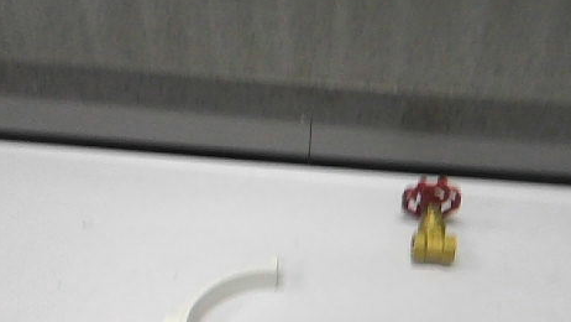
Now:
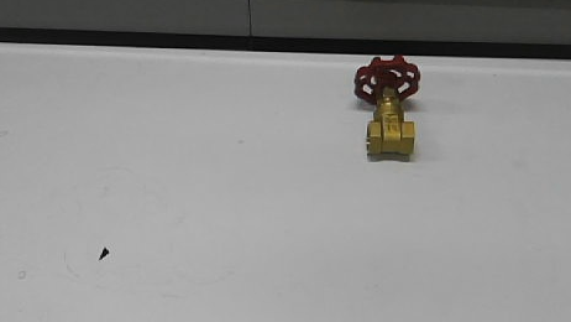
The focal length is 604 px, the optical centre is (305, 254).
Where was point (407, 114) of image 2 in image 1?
[448, 229]
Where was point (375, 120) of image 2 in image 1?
[419, 233]
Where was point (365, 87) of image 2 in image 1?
[410, 204]
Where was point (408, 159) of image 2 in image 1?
[449, 267]
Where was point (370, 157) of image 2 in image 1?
[413, 265]
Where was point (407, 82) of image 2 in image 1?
[449, 202]
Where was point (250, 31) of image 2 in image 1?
[311, 150]
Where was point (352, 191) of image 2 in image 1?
[396, 293]
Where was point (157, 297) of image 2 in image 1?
out of view
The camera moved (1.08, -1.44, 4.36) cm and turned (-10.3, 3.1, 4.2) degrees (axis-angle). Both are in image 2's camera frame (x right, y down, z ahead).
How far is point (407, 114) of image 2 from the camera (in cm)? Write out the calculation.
Match in image 1: (448, 229)
Lens distortion: small
Without the rotation = (448, 229) rotated by (10.3, -3.1, -4.2) degrees = (411, 110)
Parallax in x = 411 − 407 = 4 px, too small to triangulate
Estimated depth ≈ 50.1 cm
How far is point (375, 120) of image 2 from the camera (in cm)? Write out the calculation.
Match in image 1: (419, 233)
Lens distortion: small
Without the rotation = (419, 233) rotated by (10.3, -3.1, -4.2) degrees = (382, 116)
Parallax in x = 382 − 375 = 7 px, too small to triangulate
Estimated depth ≈ 46.5 cm
